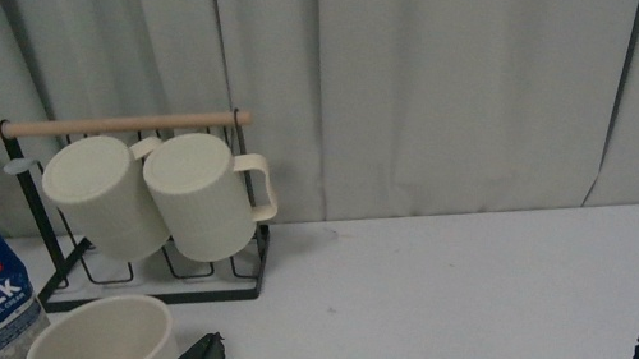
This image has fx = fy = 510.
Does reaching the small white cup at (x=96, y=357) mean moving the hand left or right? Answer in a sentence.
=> Compared with the jaws, the small white cup at (x=96, y=357) is off to the left.
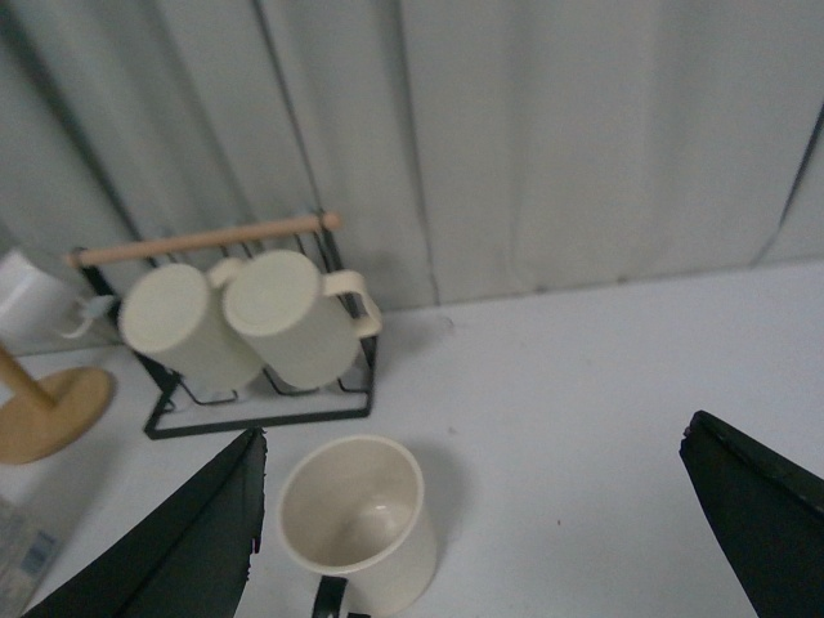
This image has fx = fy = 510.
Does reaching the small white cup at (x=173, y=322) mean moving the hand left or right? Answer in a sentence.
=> Compared with the jaws, the small white cup at (x=173, y=322) is off to the left.
